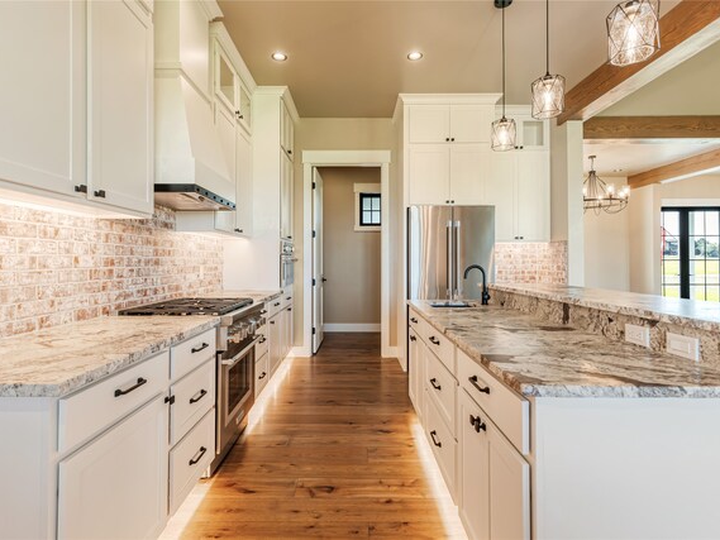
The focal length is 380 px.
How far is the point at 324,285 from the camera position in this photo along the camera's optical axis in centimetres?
647

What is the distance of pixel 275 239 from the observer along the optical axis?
391cm

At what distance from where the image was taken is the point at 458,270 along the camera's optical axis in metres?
4.01

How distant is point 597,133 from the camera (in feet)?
14.2

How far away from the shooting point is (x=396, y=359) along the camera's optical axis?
4.60 m

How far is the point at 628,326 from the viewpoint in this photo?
1.47m

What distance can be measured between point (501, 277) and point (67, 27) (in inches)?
171

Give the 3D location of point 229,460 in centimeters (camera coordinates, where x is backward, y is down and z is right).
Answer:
(-229, 115, -79)

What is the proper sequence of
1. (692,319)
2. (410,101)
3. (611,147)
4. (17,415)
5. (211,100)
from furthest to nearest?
(611,147) → (410,101) → (211,100) → (692,319) → (17,415)

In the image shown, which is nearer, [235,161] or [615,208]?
[235,161]

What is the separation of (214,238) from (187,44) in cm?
170

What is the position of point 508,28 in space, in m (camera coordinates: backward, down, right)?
(-2.92, -1.85, 1.13)

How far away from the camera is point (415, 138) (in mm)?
4134

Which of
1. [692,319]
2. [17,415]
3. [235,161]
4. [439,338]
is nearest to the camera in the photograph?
[17,415]

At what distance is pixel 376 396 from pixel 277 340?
1087mm

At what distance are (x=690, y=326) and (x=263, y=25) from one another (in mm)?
3175

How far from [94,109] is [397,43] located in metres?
2.42

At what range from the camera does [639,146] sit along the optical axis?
18.1ft

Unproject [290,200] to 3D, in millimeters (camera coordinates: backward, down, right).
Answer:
(-4540, -830, -832)

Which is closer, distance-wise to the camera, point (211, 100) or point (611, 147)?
point (211, 100)

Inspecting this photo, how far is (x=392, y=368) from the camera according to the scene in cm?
424

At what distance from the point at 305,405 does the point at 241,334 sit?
1.15 metres

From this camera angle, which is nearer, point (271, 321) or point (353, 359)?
point (271, 321)
